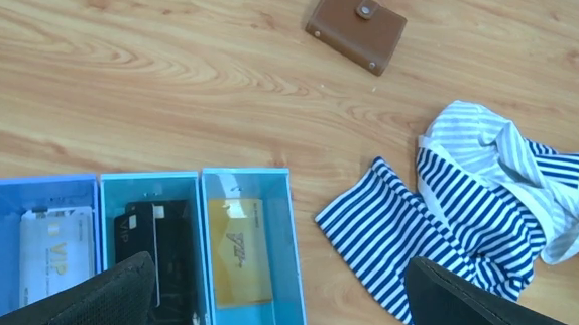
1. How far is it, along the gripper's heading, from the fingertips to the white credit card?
0.134 metres.
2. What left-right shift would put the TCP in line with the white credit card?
Left by 0.192 metres.
